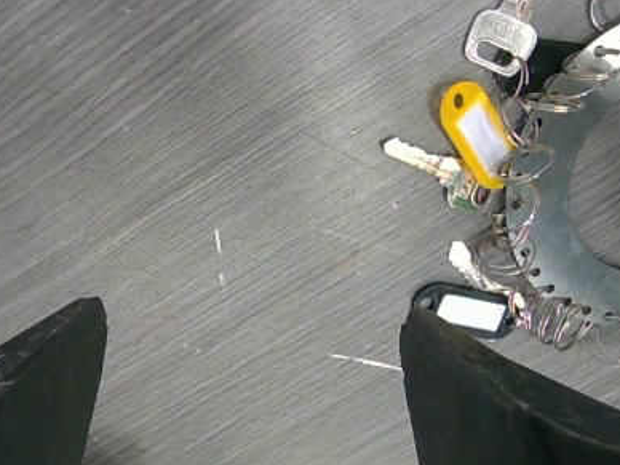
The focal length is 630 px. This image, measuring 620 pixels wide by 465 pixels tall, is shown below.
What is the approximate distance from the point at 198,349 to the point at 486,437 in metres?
0.192

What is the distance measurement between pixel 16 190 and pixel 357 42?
143 millimetres

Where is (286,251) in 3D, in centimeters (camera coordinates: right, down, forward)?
(-1.0, 0.8, 26.1)

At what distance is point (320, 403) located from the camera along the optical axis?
290 millimetres

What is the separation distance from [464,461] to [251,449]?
0.677 ft

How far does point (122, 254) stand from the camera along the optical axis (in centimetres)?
25.1

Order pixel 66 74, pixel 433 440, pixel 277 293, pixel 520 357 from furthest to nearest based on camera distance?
pixel 520 357 → pixel 277 293 → pixel 66 74 → pixel 433 440

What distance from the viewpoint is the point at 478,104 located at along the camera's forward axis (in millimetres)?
246

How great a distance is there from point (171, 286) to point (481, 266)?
133mm

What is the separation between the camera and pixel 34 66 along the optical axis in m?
0.222

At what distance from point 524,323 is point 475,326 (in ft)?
0.080

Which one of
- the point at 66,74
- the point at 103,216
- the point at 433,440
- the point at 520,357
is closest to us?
the point at 433,440

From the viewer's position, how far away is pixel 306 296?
0.270 metres

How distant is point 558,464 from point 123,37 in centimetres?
20.3

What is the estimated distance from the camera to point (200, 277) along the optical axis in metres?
0.260

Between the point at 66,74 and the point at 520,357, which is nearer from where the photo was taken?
the point at 66,74

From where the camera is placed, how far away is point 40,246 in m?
0.245

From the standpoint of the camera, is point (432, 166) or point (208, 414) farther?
point (208, 414)

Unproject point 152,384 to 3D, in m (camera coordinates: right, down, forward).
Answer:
(-0.070, 0.068, 0.274)

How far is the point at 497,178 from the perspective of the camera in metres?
0.263

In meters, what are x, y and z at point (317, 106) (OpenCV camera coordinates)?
(0.002, -0.048, 0.243)

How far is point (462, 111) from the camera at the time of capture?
0.803 ft

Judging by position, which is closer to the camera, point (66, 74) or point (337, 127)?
point (66, 74)
